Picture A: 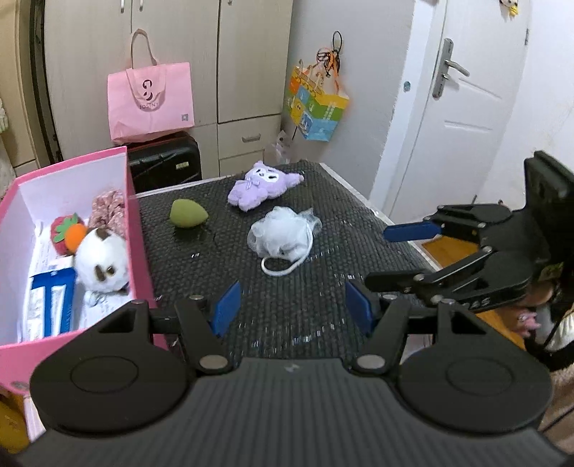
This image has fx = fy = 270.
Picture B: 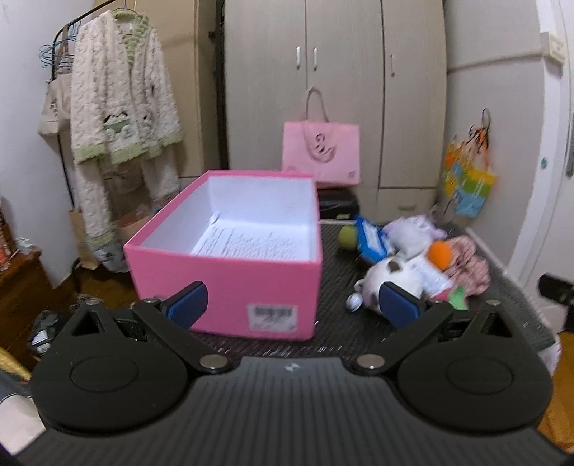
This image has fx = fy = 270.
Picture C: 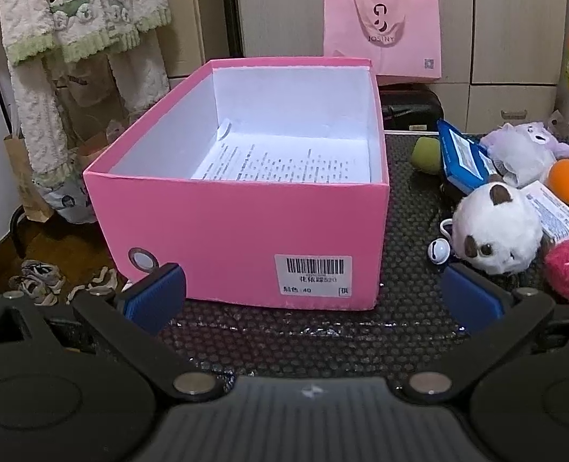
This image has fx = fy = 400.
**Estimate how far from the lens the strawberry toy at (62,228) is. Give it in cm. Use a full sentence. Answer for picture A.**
The distance between the camera and the strawberry toy at (62,228) comes out to 26.7cm.

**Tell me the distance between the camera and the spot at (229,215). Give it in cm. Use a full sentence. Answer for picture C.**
The spot at (229,215) appears at a camera distance of 23.6cm.

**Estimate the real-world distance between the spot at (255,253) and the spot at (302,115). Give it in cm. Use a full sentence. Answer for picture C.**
Measured point to point, the spot at (255,253) and the spot at (302,115) are 27.5cm apart.

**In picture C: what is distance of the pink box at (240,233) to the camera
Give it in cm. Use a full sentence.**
The pink box at (240,233) has a depth from the camera of 24.2cm.

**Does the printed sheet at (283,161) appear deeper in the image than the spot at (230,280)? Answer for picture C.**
Yes.

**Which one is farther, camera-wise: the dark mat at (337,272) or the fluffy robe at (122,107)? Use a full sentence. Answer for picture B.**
Depth comparison of the dark mat at (337,272) and the fluffy robe at (122,107): the farther is the fluffy robe.

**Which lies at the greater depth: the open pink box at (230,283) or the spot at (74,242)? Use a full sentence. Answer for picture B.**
Depth comparison of the open pink box at (230,283) and the spot at (74,242): the farther is the spot at (74,242).

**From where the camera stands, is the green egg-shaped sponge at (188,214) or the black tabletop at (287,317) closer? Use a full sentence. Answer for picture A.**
Of the green egg-shaped sponge at (188,214) and the black tabletop at (287,317), the shallower in depth is the black tabletop.

